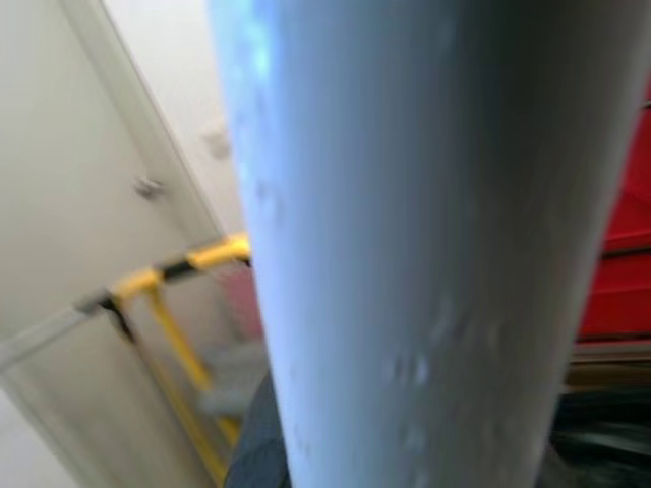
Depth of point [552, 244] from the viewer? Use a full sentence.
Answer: Point [552, 244] has a depth from the camera of 5.8 cm.
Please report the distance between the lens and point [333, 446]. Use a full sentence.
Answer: The distance from the camera to point [333, 446] comes out to 7.6 cm.
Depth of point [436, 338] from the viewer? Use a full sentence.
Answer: From the lens, point [436, 338] is about 6.2 cm away.
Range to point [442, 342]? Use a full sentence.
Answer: From where the picture was taken, point [442, 342] is about 6.2 cm away.
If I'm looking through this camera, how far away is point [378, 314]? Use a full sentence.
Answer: The depth of point [378, 314] is 6.2 cm.
